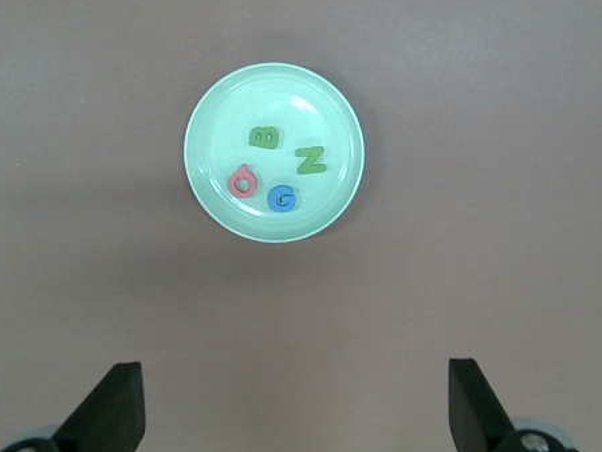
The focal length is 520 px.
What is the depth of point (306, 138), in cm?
59.0
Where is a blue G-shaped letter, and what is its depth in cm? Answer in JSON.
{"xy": [280, 197], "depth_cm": 59.5}
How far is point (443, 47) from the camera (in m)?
0.574
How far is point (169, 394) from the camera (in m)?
0.641
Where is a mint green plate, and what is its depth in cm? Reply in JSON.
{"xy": [275, 152], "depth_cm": 59.3}
